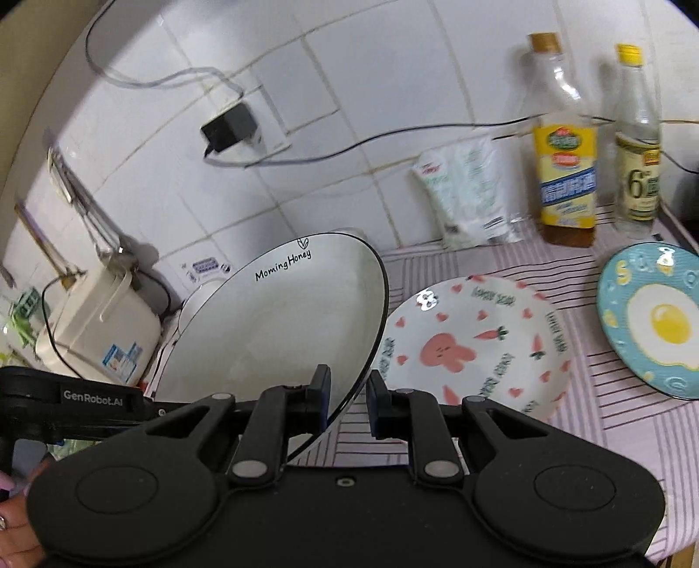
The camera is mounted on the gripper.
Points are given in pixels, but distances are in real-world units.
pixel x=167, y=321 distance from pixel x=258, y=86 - 546mm
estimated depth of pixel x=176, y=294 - 672mm
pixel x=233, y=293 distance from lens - 252mm
